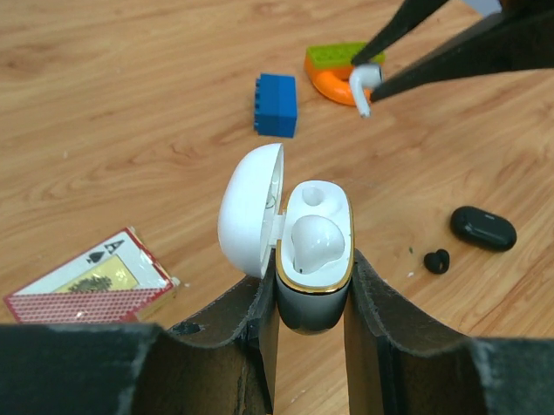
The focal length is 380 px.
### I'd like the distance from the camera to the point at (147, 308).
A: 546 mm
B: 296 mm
B

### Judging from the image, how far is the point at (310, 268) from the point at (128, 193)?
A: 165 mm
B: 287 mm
B

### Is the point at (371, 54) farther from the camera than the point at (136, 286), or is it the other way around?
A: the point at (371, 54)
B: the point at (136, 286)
B

